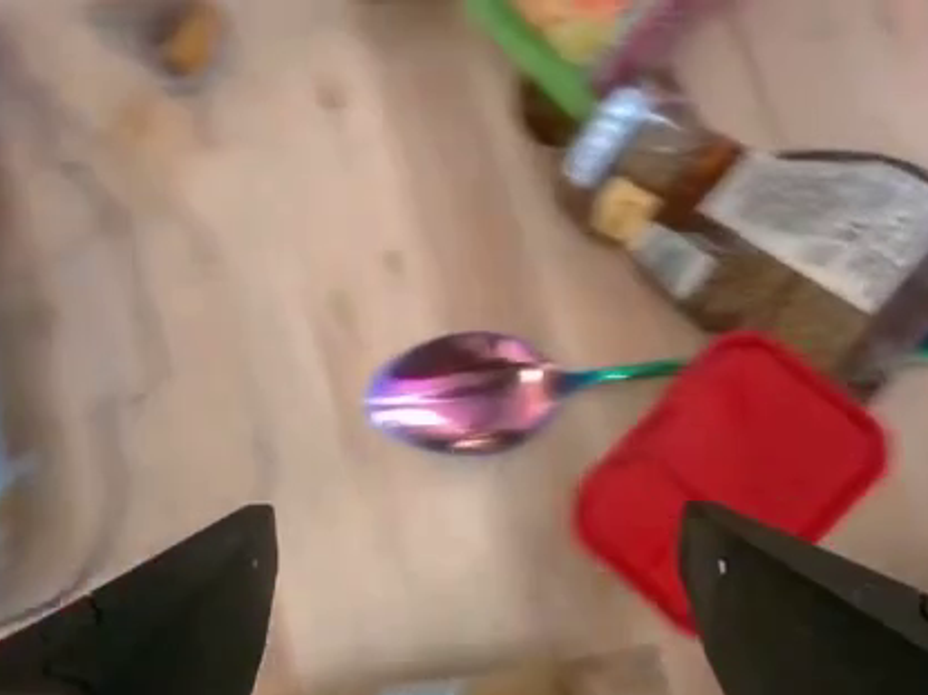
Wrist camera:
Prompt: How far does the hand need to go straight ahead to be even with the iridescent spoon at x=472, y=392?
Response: 13.7 cm more.

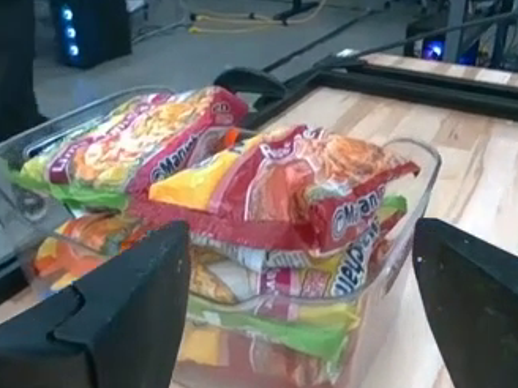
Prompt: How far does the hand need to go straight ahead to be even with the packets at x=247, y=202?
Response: 12.8 cm more.

